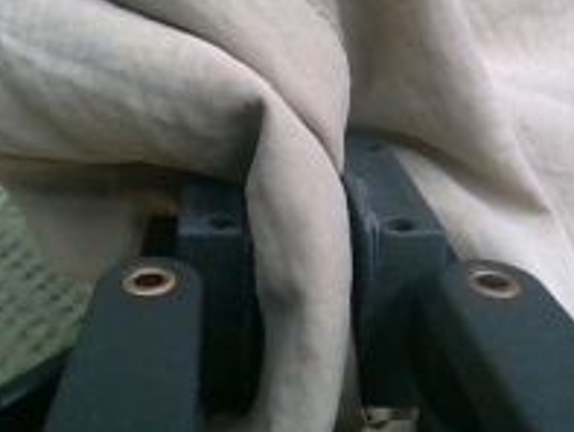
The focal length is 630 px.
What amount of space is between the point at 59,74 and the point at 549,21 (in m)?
0.127

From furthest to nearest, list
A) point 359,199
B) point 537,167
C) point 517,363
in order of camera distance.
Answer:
point 537,167 > point 359,199 > point 517,363

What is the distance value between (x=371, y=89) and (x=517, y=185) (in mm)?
28

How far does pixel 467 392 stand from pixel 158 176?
0.053m

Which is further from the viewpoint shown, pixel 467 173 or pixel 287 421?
pixel 467 173

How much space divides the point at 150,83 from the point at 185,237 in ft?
0.068

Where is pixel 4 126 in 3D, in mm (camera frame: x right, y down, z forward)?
(-41, -13, 87)

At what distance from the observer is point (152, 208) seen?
3.88 inches

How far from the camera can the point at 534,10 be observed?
158mm

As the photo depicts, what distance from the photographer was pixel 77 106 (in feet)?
0.273

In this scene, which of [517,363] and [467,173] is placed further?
[467,173]

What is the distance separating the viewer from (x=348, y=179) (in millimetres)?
91

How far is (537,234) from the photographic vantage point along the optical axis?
0.108 metres

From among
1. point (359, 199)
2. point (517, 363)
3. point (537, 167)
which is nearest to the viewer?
point (517, 363)

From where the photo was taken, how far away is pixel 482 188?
4.14 inches

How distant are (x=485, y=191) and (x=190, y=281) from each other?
0.055 m

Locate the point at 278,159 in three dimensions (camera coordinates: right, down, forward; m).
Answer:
(-0.001, -0.007, 0.080)

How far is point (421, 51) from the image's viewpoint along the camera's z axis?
0.096 metres

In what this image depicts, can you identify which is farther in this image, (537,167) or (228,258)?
(537,167)

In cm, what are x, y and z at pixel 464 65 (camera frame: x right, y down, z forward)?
(2.7, -2.3, 9.8)

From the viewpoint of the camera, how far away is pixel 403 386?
8.6 cm

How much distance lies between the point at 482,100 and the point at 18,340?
272mm

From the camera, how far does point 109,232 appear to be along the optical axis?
10.2 cm
